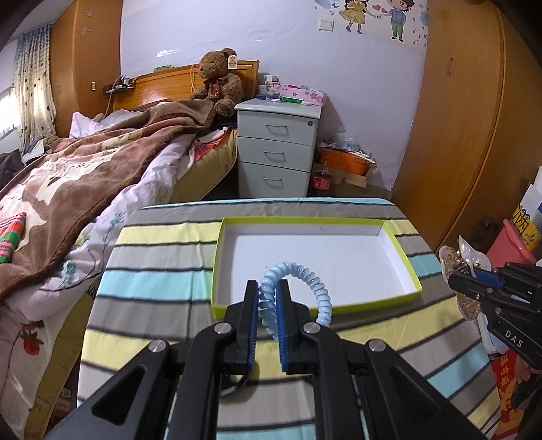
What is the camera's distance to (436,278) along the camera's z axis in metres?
0.285

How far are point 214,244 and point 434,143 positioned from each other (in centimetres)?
109.9

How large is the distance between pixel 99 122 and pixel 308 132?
1643 millimetres

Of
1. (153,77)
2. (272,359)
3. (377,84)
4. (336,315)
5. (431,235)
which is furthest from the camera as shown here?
(153,77)

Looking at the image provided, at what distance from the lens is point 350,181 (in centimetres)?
118.3

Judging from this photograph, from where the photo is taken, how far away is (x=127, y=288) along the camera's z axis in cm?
23.7

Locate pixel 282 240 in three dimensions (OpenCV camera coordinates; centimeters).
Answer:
(1.7, 3.2, 33.2)

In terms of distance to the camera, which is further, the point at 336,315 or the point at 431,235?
the point at 431,235

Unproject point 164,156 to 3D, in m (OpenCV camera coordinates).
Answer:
(-0.372, -0.228, 0.664)

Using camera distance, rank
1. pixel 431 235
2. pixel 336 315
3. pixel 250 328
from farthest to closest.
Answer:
pixel 431 235 → pixel 336 315 → pixel 250 328

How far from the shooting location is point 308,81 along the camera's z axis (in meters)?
1.155

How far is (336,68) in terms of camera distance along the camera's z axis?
3.477 ft

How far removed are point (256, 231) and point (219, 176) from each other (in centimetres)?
72.0

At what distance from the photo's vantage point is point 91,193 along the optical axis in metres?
0.472

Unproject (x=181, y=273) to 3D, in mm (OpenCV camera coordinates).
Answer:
(-124, 73, 270)

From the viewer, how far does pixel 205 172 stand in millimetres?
874

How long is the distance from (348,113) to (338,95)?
133 millimetres

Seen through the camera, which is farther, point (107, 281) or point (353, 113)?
point (353, 113)

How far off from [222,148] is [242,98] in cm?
40.0

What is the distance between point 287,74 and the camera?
115.9 cm

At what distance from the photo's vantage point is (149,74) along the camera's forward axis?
1.249 meters

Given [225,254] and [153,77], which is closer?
[225,254]

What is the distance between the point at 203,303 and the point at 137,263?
129mm
